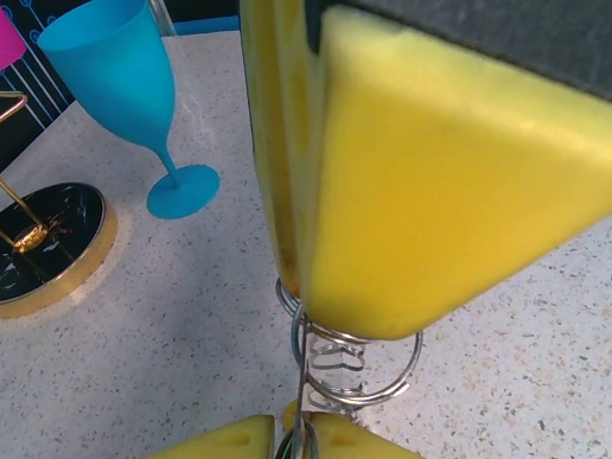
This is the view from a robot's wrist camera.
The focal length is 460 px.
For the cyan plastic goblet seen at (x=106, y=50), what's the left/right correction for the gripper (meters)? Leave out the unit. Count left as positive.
0.122
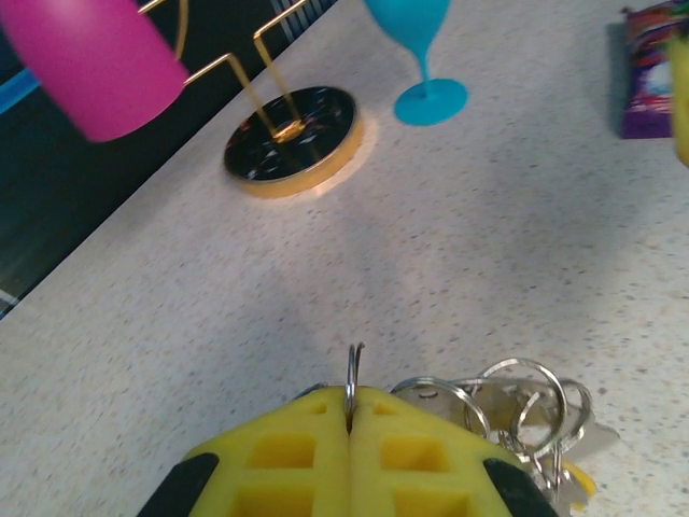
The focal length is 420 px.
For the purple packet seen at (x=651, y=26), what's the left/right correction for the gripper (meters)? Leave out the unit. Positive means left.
-0.245
